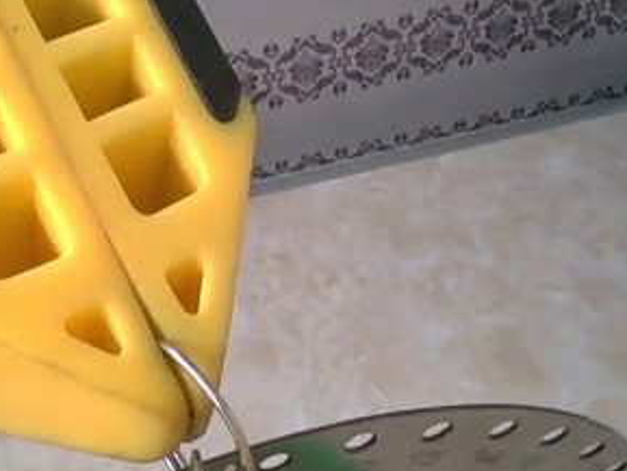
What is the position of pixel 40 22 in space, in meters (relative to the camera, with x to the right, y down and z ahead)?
(-0.034, -0.027, 0.103)

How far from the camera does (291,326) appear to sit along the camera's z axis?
653 mm

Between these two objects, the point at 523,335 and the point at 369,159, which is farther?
the point at 369,159

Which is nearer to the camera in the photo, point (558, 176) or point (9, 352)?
point (9, 352)

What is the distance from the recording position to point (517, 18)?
2.578ft

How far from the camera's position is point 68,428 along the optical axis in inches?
3.80

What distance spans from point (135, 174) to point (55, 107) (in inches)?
0.51

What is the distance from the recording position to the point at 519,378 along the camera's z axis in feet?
2.029

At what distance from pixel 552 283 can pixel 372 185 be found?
17.1 centimetres

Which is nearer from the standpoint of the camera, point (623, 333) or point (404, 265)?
point (623, 333)

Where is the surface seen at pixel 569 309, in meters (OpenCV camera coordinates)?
(0.186, 0.054, 0.658)

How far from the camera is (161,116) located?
100 mm

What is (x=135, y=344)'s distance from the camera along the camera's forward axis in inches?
3.58

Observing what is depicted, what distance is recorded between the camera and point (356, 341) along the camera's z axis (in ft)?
2.109

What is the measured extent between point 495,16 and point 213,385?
2.407 ft

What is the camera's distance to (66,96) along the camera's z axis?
95 mm

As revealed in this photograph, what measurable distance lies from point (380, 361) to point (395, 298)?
0.194 feet
